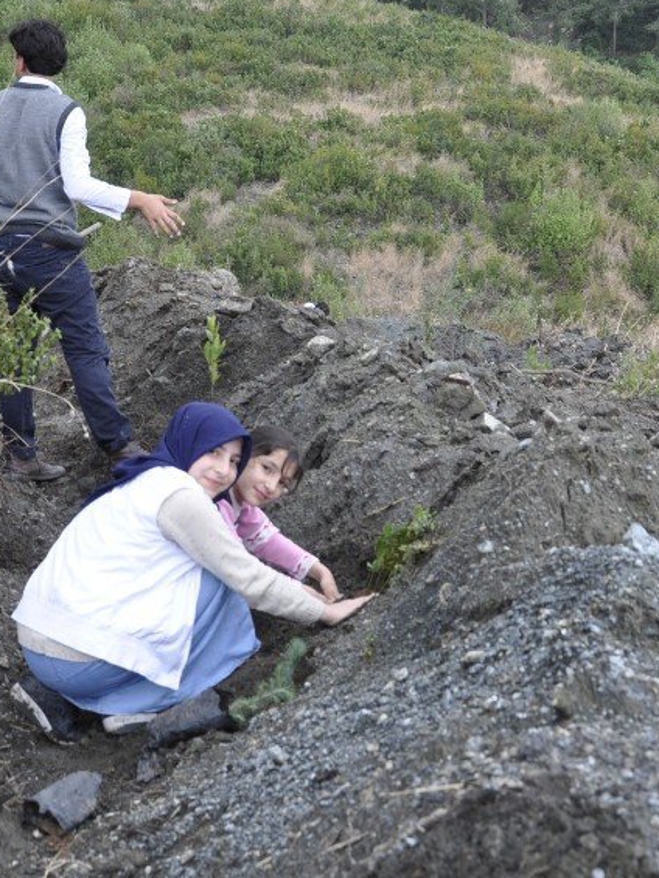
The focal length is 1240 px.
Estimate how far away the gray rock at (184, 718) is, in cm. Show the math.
Opposite edges: (147, 732), (226, 706)
Physical span ≈ 23.4 cm
Span in the image = √((226 − 147)² + (732 − 706)²) = 83 px
Distance from the camera = focal length × physical span / span in the image = 1240 × 23.4 / 83 = 349.6 cm
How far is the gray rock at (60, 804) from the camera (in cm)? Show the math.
Opposite edges: (30, 818), (99, 773)
Physical span ≈ 21.2 cm
Span in the image = √((99 − 30)² + (818 − 773)²) = 82 px
Distance from the camera = focal length × physical span / span in the image = 1240 × 21.2 / 82 = 320.6 cm
